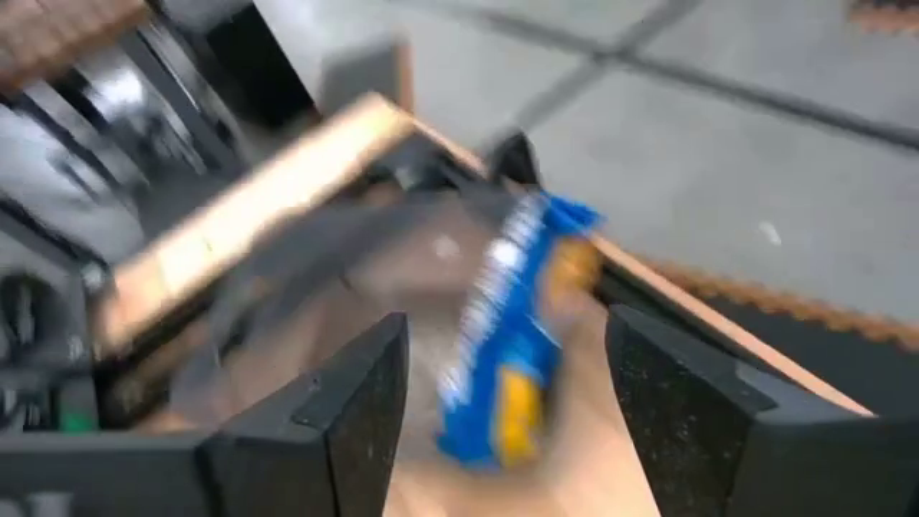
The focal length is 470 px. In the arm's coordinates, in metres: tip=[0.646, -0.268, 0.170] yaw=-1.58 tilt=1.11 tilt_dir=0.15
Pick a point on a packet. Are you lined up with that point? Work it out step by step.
Packet: pixel (500, 365)
Spot straight below the gripper: (579, 512)
Offset right in the picture ≈ -0.012 m
Offset up in the picture ≈ 0.024 m
Picture right, in the arm's axes = (cos(yaw), sin(yaw)) = (cos(-1.58), sin(-1.58)) = (-0.009, -1.000)
Picture up, in the arm's axes = (-sin(yaw), cos(yaw)) = (1.000, -0.009)
Move = offset right × picture right + offset up × picture up = -0.012 × (-0.009, -1.000) + 0.024 × (1.000, -0.009) = (0.024, 0.012) m
New position = tip + move = (0.646, -0.268) + (0.024, 0.012) = (0.670, -0.256) m
Distance to move = √(0.024² + 0.012²) = 0.027 m
Lined up (within 0.02 m)? 0.027 ≥ 0.02, so no
